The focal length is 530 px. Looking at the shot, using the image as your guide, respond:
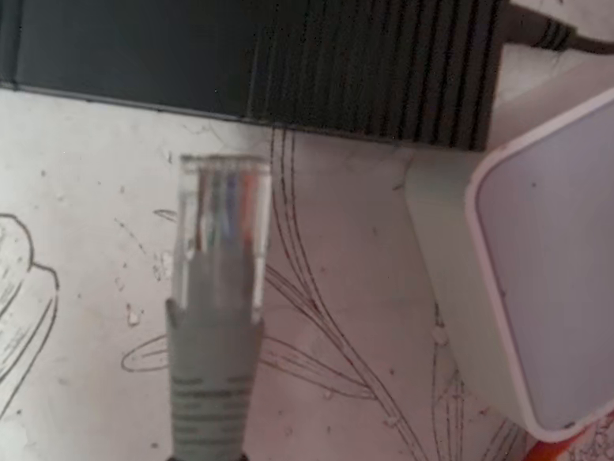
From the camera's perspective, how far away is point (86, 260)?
11.1 cm

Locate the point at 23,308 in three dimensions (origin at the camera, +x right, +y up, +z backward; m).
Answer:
(-0.062, -0.016, -0.108)

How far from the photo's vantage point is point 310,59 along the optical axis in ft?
0.320

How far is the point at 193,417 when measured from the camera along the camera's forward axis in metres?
0.079

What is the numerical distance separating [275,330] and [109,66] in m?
0.074

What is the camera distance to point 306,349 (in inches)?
5.44

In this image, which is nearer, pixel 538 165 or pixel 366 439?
pixel 538 165

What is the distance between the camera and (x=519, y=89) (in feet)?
0.488

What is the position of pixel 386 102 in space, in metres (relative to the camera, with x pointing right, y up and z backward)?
(0.014, 0.023, -0.105)

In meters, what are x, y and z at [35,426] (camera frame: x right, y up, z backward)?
(-0.061, -0.041, -0.114)

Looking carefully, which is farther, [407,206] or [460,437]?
[460,437]

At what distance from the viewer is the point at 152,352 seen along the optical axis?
12.2cm

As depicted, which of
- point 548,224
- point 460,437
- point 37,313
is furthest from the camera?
point 460,437

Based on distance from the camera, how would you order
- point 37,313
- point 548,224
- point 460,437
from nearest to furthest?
point 37,313 → point 548,224 → point 460,437

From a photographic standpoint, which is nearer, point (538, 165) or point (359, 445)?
point (538, 165)

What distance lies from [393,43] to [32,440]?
0.110 metres

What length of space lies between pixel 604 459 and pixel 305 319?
0.109 metres

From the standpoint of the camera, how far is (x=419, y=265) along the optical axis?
0.147 meters

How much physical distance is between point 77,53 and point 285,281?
0.236 ft

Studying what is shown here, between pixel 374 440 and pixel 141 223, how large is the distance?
0.083 m

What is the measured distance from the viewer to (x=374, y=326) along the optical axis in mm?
145

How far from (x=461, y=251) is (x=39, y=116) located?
96 mm

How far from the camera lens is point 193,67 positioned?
0.089 metres
